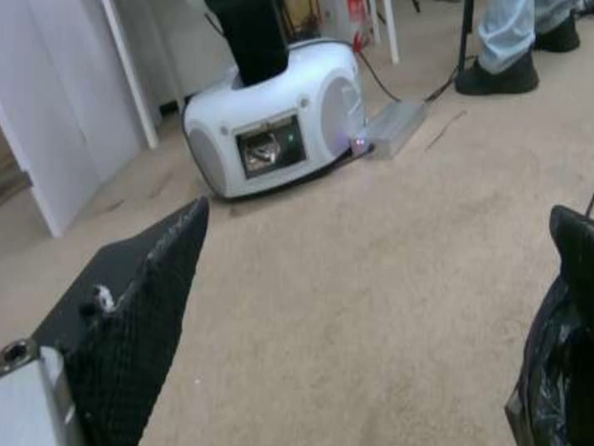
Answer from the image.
Operator: camera to point (x=231, y=5) longer than camera to point (x=454, y=345)? (yes/no)
Robot: Yes.
Operator: What's the distance from my viewpoint to point (x=288, y=295)? Reply in plain English.
Robot: It's roughly 78.7 centimeters from the lens.
Operator: Taking point (x=202, y=442) as the closer one, how much farther is point (x=44, y=188)? Reply in plain English.
Robot: Something like 87.2 centimeters.
Operator: Which is farther away in this picture, point (x=282, y=101) or point (x=353, y=17)? Reply in plain English.
Robot: That's point (x=353, y=17).
Operator: Using depth, how far is point (x=353, y=17) from point (x=44, y=188)? Reply in plain English.
Robot: That's roughly 153.4 centimeters.
